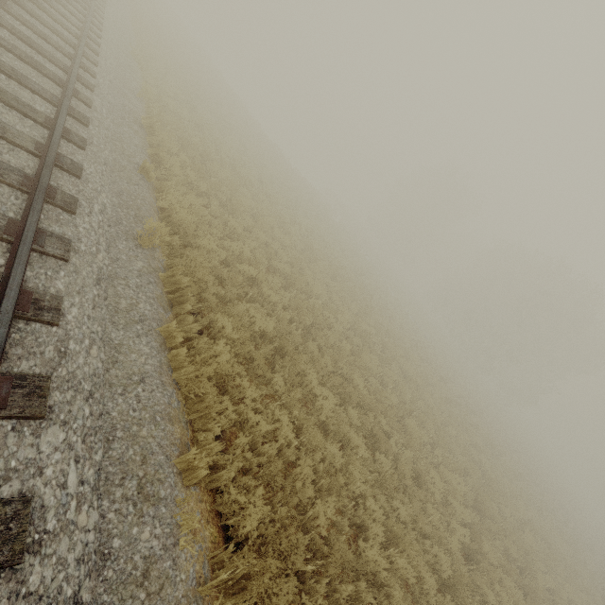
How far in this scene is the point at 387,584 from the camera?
5391 mm

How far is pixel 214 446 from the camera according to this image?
4.23m

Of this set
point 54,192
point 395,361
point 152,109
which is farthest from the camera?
point 395,361

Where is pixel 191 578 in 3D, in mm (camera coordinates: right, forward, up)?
(-1143, 3113, -2836)

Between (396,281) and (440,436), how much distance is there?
3170 cm

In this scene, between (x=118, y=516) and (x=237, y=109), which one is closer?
(x=118, y=516)

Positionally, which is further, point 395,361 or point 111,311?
point 395,361

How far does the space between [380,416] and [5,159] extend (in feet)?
31.9

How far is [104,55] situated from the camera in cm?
1012

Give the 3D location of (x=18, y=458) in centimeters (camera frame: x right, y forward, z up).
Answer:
(-236, 252, -129)

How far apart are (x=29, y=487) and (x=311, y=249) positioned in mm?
14443

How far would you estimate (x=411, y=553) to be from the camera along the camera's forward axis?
227 inches

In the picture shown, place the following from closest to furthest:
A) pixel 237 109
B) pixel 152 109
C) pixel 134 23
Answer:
pixel 152 109 → pixel 134 23 → pixel 237 109

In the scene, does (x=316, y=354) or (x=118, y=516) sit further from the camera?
(x=316, y=354)

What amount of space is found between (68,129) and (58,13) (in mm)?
7258

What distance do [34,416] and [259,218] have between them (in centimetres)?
1063

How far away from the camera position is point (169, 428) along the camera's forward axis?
3873 mm

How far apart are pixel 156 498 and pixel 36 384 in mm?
1672

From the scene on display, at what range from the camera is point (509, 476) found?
58.0ft
